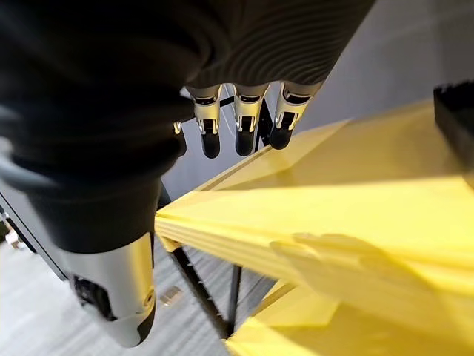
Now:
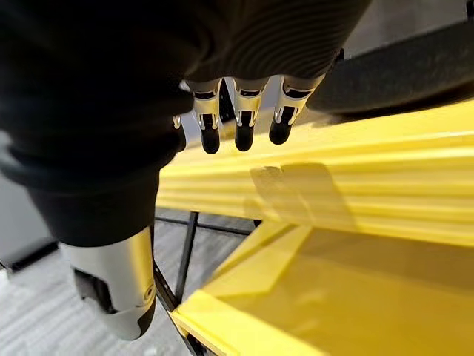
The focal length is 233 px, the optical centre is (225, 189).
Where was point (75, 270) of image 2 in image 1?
on the gripper
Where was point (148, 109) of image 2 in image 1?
on the gripper
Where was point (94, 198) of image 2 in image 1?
on the gripper
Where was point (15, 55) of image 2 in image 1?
on the gripper
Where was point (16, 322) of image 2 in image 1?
[77, 331]
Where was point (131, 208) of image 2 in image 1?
on the gripper
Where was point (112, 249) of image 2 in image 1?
on the gripper
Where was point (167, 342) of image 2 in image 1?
out of view
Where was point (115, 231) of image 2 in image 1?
on the gripper
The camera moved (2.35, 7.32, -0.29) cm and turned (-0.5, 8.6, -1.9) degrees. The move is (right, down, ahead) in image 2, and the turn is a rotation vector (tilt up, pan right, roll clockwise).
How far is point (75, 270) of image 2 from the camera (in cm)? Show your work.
Same point in image 1: it moves with the camera, so can't triangulate
Depth ≈ 7.7 cm
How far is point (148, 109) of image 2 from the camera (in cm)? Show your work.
Same point in image 1: it moves with the camera, so can't triangulate
Depth ≈ 5.1 cm
